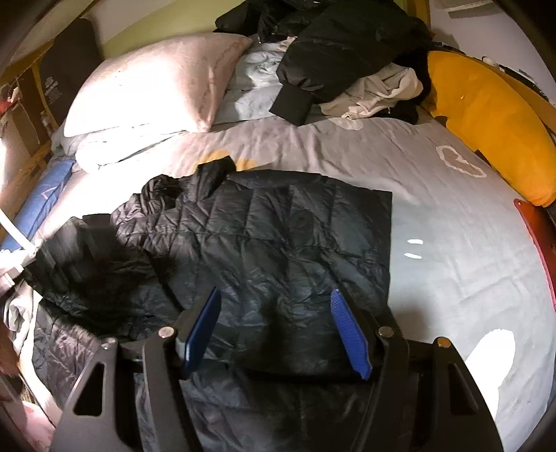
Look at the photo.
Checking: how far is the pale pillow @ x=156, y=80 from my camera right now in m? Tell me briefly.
Close to 0.406 m.

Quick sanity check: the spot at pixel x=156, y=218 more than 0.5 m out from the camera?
No

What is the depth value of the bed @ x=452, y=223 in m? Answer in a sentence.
I'd estimate 0.219 m.

